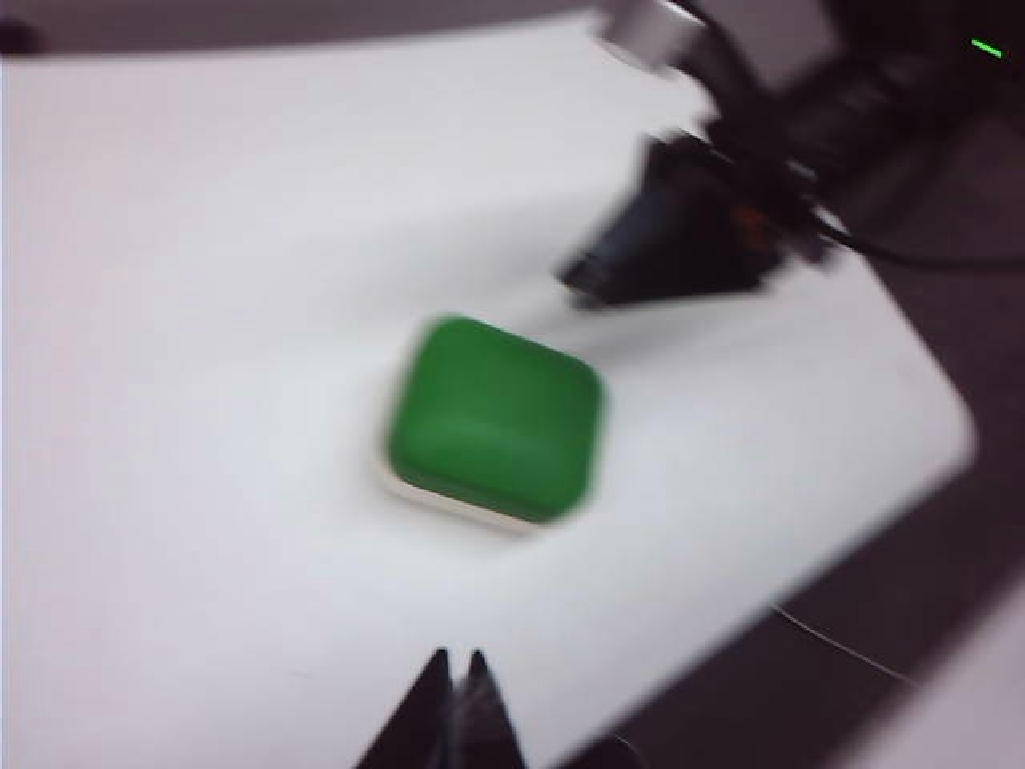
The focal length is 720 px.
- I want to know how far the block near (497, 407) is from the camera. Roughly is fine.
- That's 33 centimeters.
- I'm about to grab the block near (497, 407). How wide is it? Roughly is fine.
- It's about 10 centimeters across.
